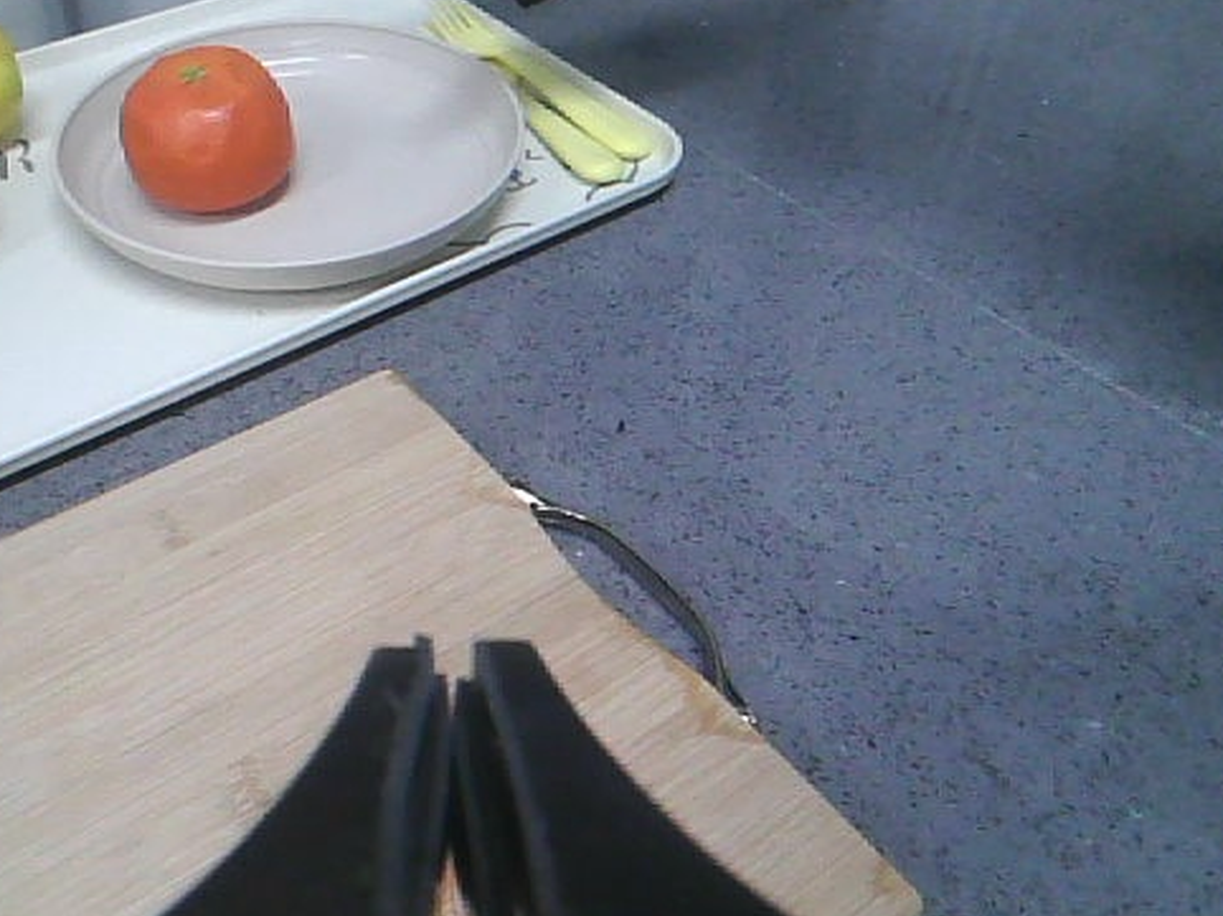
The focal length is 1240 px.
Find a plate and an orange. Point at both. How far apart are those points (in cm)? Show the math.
Plate: at (407, 125), depth ≈ 58.2 cm
Orange: at (209, 143), depth ≈ 48.8 cm
Offset in the image plane ≈ 8.0 cm
Depth offset = 58.2 − 48.8 = 9.4 cm
Total distance = √(offset in the image plane² + depth offset²) = √(8.0² + 9.4²) = 12.3 cm
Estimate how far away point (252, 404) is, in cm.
45.0
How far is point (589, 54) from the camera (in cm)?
64.1
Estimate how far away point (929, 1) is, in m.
0.68
